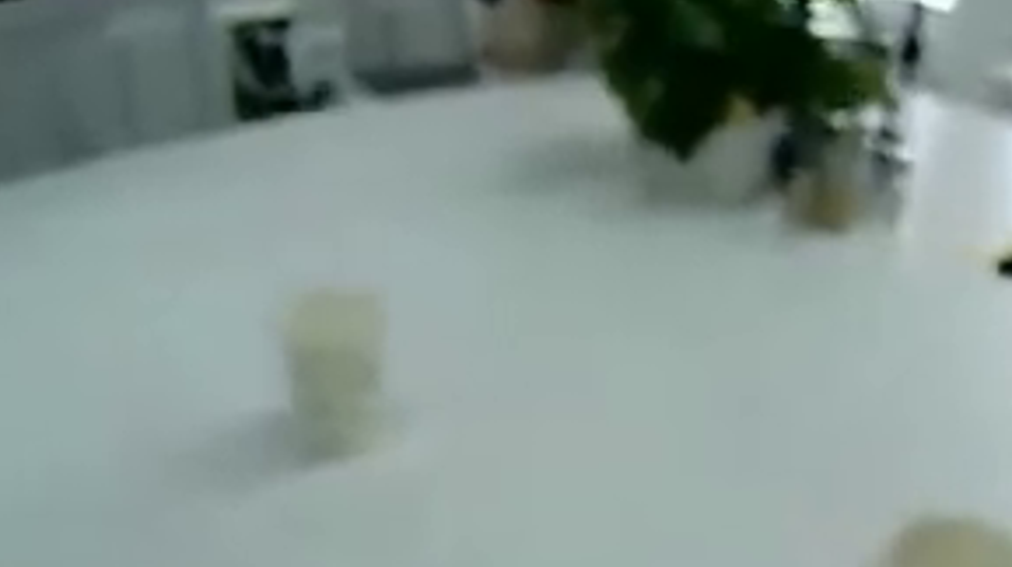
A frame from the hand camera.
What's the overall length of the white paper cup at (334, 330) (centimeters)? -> It's 10.0cm long.
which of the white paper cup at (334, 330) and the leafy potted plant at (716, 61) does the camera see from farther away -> That's the leafy potted plant.
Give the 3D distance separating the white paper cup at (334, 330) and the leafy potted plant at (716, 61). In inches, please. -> Approximately 20.3in.
